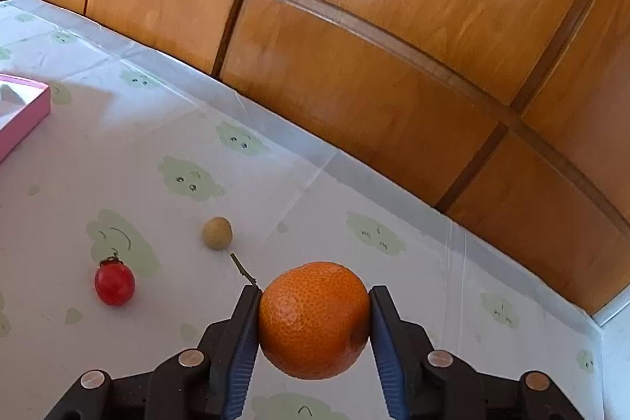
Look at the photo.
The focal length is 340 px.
Would the big orange located at (314, 315) make it through a 57 millimetres-wide passage?
A: Yes
B: No
Answer: A
depth of the cherry tomato located at (113, 280)
A: 179 millimetres
B: 317 millimetres
Answer: A
Depth reading at the small tan fruit located at (216, 231)?
A: 119 millimetres
B: 249 millimetres
Answer: B
